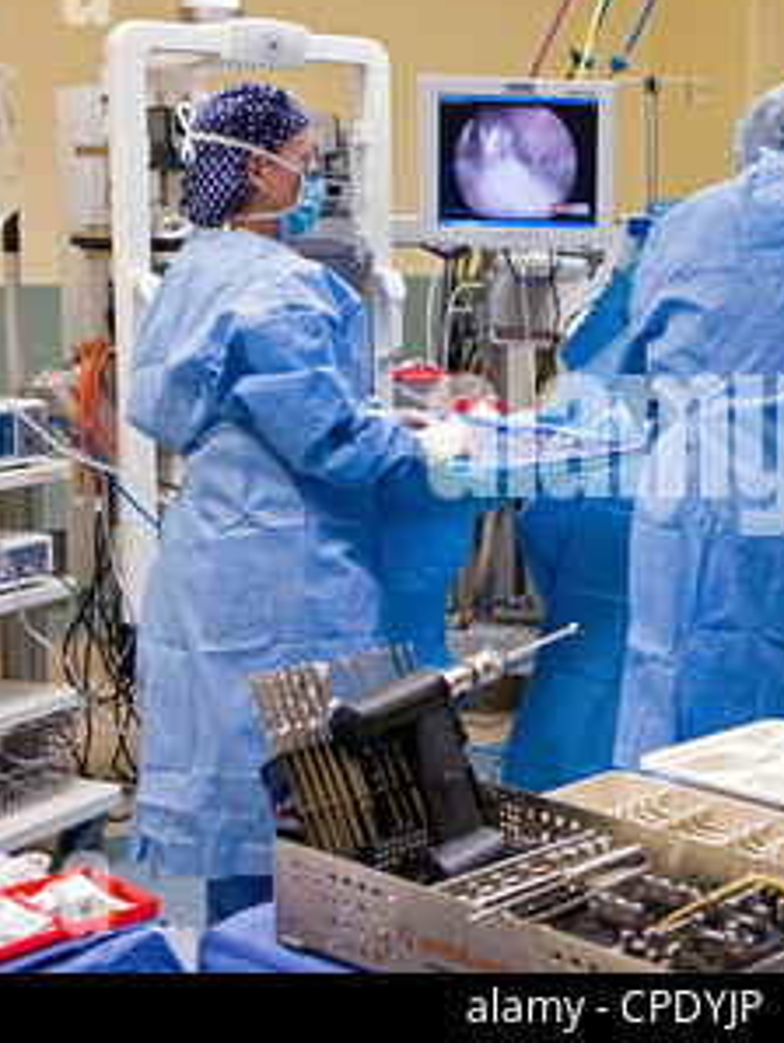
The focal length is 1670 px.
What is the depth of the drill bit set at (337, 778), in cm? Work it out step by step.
Edge pixels: (347, 657), (347, 856)
Physical size ≈ 16.5 cm
Size in pixels = 856 - 657 = 199 px
Depth = focal length * physical size / size in pixels = 1670 * 16.5 / 199 = 138.5 cm
